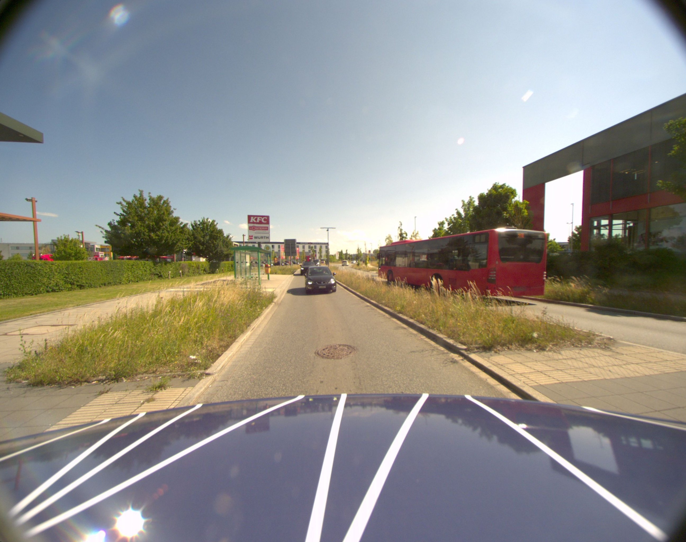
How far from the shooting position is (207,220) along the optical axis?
27866mm

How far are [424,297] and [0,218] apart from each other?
22572 mm

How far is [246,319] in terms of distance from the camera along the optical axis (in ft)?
20.4

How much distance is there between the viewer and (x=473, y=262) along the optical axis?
9472 millimetres

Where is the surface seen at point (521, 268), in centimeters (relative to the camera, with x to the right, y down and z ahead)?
(588, -18, 799)

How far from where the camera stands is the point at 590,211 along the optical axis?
2141 cm

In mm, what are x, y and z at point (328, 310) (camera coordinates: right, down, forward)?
(-598, 1365, 8971)

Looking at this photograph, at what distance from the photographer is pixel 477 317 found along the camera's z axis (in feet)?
16.4

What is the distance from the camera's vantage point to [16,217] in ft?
44.1

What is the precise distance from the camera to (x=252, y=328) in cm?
634

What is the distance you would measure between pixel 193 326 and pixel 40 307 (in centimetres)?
761

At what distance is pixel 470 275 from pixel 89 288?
18.2m

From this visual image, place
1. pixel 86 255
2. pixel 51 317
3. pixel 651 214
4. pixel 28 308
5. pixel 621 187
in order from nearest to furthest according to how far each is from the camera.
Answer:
pixel 51 317
pixel 28 308
pixel 621 187
pixel 651 214
pixel 86 255

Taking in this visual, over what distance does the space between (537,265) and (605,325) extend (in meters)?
2.40

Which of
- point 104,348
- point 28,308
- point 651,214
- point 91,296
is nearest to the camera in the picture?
point 104,348

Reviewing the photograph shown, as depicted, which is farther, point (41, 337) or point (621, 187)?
point (621, 187)

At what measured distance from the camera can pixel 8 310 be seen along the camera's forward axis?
7714mm

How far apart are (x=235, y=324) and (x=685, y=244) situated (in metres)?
28.2

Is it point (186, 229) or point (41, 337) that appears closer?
point (41, 337)

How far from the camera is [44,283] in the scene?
33.4 ft

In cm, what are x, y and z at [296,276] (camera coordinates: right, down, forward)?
(-577, 30, 2902)

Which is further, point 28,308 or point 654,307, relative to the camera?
point 28,308

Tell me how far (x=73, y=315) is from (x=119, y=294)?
4.72m
